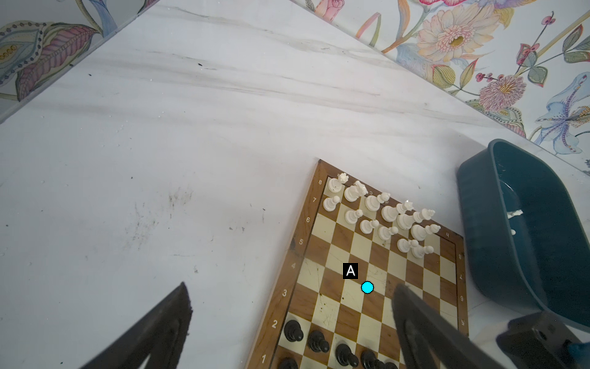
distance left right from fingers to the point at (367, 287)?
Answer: 8.5 centimeters right.
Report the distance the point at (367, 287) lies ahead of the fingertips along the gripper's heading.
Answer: Roughly 9.3 centimeters ahead of the tips.
